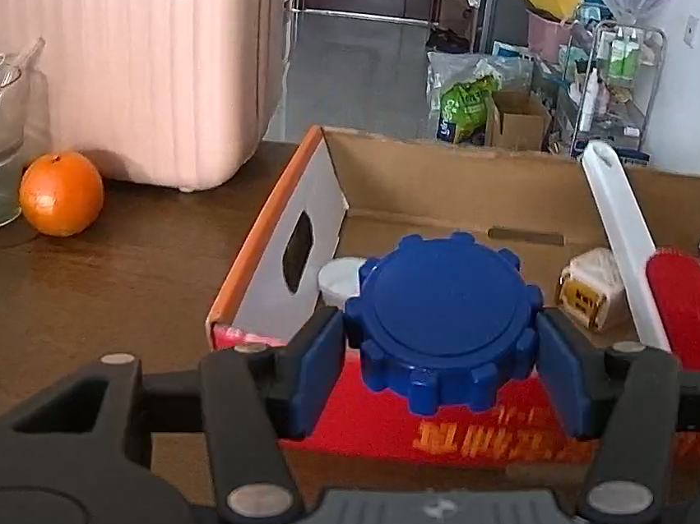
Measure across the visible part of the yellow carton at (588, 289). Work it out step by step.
Physical size ~ 5.0 cm
Edge pixels: (578, 255), (601, 331)
Size in the image = sqrt((601 - 578)**2 + (331 - 255)**2) = 79 px
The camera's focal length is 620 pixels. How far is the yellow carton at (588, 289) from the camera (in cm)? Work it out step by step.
Depth = focal length * physical size / size in the image = 620 * 5.0 / 79 = 39.2 cm
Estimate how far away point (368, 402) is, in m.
0.239
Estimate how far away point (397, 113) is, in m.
2.916
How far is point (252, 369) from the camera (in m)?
0.101
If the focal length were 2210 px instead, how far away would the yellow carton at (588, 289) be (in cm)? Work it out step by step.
Depth = focal length * physical size / size in the image = 2210 * 5.0 / 79 = 139.9 cm
